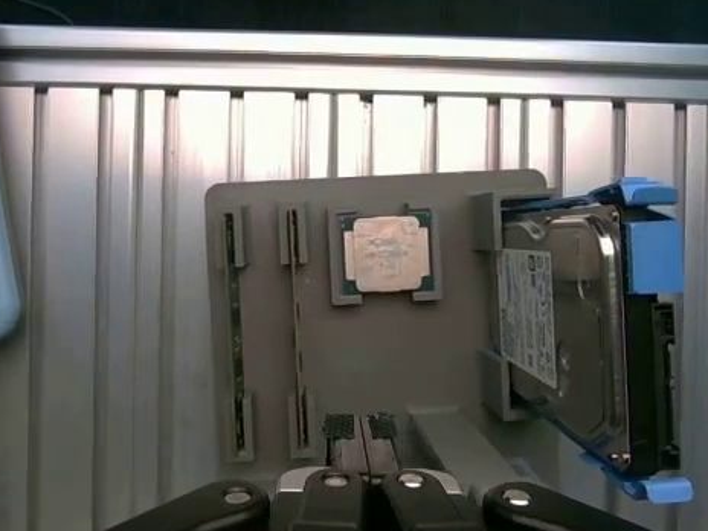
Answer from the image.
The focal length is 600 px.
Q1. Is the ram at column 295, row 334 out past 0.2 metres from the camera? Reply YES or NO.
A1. YES

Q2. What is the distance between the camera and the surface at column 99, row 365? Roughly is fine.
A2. 0.36 metres

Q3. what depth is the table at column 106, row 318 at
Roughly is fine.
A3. 0.36 metres

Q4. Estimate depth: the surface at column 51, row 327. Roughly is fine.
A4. 0.36 metres

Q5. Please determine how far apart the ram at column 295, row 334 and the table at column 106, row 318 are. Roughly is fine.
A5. 0.12 metres

